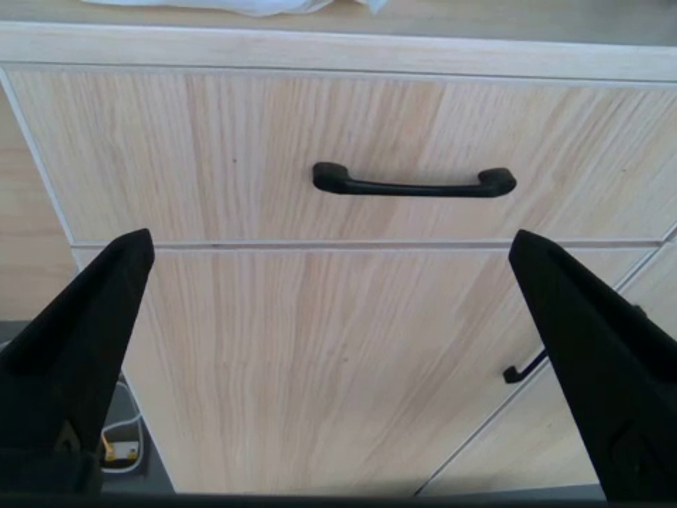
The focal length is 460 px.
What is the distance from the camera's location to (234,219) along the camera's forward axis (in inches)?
12.73

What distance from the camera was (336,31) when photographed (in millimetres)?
225

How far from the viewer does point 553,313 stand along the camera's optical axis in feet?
0.357

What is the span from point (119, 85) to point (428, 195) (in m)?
0.190

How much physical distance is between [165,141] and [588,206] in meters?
0.314

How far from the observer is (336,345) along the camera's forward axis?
45.2 centimetres

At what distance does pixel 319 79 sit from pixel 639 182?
0.850 feet

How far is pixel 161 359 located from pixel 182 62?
307 millimetres

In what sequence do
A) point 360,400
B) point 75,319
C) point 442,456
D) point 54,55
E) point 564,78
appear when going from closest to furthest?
1. point 75,319
2. point 54,55
3. point 564,78
4. point 360,400
5. point 442,456

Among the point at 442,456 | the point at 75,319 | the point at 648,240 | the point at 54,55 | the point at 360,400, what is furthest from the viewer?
the point at 442,456

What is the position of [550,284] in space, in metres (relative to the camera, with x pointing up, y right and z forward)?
(-0.007, 0.049, 0.111)

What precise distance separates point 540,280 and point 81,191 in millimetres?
275

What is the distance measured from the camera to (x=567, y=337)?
10.3 cm

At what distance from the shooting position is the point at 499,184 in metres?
0.306

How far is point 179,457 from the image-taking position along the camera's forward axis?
0.626 m

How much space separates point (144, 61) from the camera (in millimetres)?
223

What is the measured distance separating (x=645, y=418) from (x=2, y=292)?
121.0 centimetres

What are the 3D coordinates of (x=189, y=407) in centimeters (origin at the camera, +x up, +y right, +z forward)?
(-17.6, -17.1, 51.2)

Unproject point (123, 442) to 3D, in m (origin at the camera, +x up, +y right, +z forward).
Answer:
(-0.396, -0.452, 0.921)

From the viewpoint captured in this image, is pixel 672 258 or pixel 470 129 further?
pixel 672 258

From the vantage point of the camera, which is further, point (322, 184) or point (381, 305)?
point (381, 305)

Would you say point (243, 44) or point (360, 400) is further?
point (360, 400)

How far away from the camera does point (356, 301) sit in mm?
405
